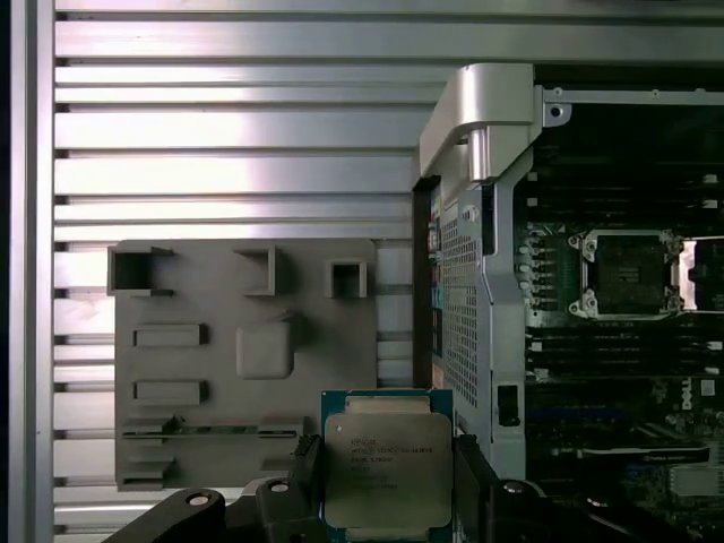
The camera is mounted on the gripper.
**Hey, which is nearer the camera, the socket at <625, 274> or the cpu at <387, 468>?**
the cpu

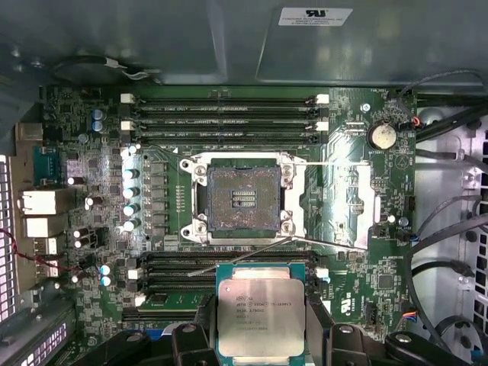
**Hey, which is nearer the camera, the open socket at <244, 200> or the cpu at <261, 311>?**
the cpu

